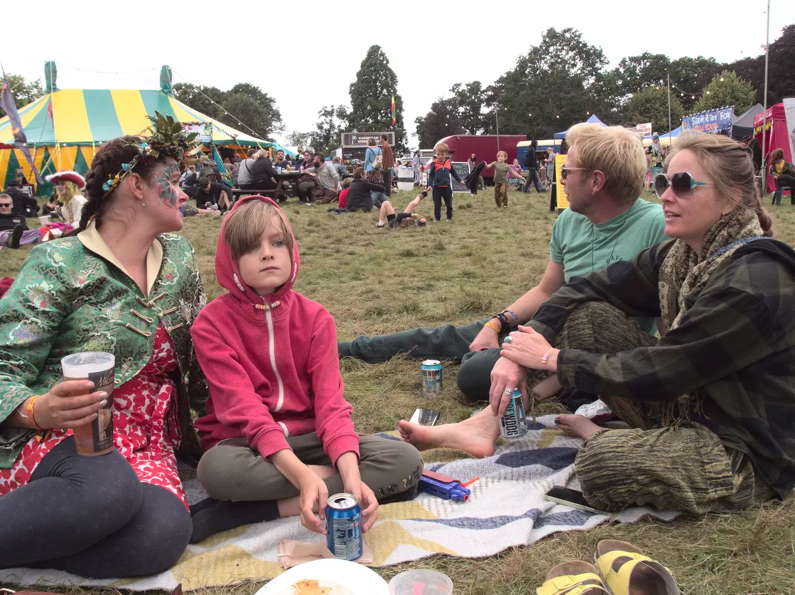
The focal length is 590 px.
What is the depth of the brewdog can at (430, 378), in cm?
374.4
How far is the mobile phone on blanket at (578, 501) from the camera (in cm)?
244.5
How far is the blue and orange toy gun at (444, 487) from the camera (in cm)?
257.0
